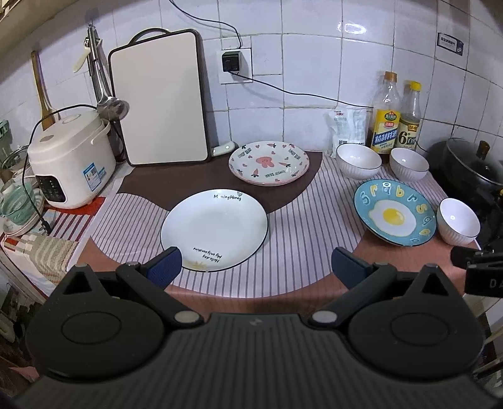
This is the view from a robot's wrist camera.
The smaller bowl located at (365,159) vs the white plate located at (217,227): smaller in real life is the smaller bowl.
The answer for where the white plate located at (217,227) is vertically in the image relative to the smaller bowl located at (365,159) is down.
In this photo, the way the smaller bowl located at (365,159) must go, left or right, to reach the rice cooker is left.
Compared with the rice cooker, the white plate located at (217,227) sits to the right in the photo.
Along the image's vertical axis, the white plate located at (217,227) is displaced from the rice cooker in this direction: down.
